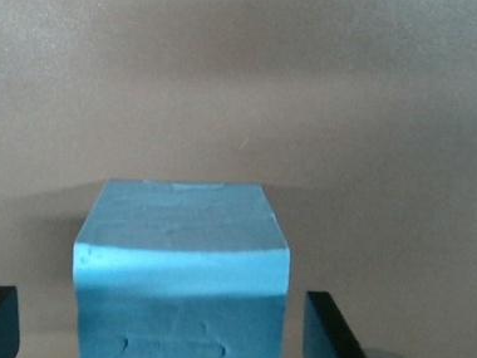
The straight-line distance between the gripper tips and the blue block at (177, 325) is 0.03 metres.
